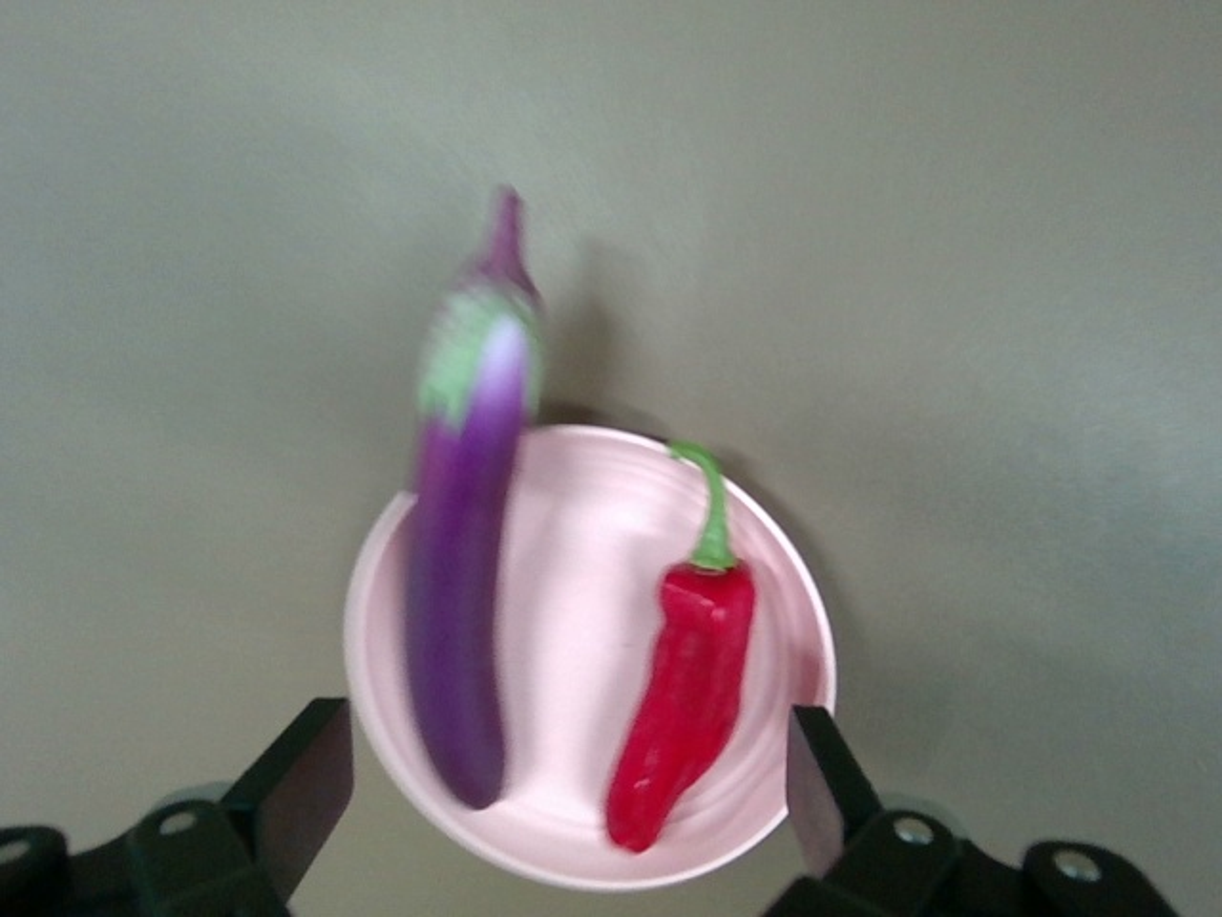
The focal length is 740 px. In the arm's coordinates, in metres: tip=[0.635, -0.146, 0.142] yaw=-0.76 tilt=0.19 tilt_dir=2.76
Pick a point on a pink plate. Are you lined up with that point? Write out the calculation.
Pink plate: pixel (604, 511)
Going straight down, the gripper lands at: (653, 565)
Offset right in the picture ≈ -0.019 m
Offset up in the picture ≈ 0.022 m
Picture right, in the arm's axes = (cos(yaw), sin(yaw)) = (cos(-0.76), sin(-0.76)) = (0.725, -0.689)
Picture up, in the arm's axes = (-sin(yaw), cos(yaw)) = (0.689, 0.725)
Move = offset right * picture right + offset up * picture up = -0.019 * (0.725, -0.689) + 0.022 * (0.689, 0.725) = (0.001, 0.029) m
Target = tip + move = (0.635, -0.146) + (0.001, 0.029) = (0.636, -0.117) m
Length of the move = sqrt(0.001^2 + 0.029^2) = 0.029 m
Lined up (within 0.02 m)? 0.029 >= 0.02, so no
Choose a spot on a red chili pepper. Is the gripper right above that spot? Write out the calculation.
Red chili pepper: pixel (680, 730)
Going straight down, the gripper lands at: (653, 565)
Offset right in the picture ≈ 0.013 m
Offset up in the picture ≈ -0.055 m
Picture right, in the arm's axes = (cos(yaw), sin(yaw)) = (cos(-0.76), sin(-0.76)) = (0.725, -0.689)
Picture up, in the arm's axes = (-sin(yaw), cos(yaw)) = (0.689, 0.725)
Move = offset right * picture right + offset up * picture up = 0.013 * (0.725, -0.689) + (-0.055) * (0.689, 0.725) = (-0.028, -0.049) m
Target = tip + move = (0.635, -0.146) + (-0.028, -0.049) = (0.607, -0.195) m
Length of the move = sqrt((-0.028)^2 + (-0.049)^2) = 0.056 m
Lined up (within 0.02 m)? 0.056 >= 0.02, so no
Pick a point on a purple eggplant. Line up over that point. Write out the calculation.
Purple eggplant: pixel (482, 352)
Going straight down, the gripper lands at: (653, 565)
Offset right in the picture ≈ -0.044 m
Offset up in the picture ≈ 0.087 m
Picture right, in the arm's axes = (cos(yaw), sin(yaw)) = (cos(-0.76), sin(-0.76)) = (0.725, -0.689)
Picture up, in the arm's axes = (-sin(yaw), cos(yaw)) = (0.689, 0.725)
Move = offset right * picture right + offset up * picture up = -0.044 * (0.725, -0.689) + 0.087 * (0.689, 0.725) = (0.028, 0.093) m
Target = tip + move = (0.635, -0.146) + (0.028, 0.093) = (0.663, -0.053) m
Length of the move = sqrt(0.028^2 + 0.093^2) = 0.097 m
Already lined up (within 0.02 m)? 0.097 >= 0.02, so no
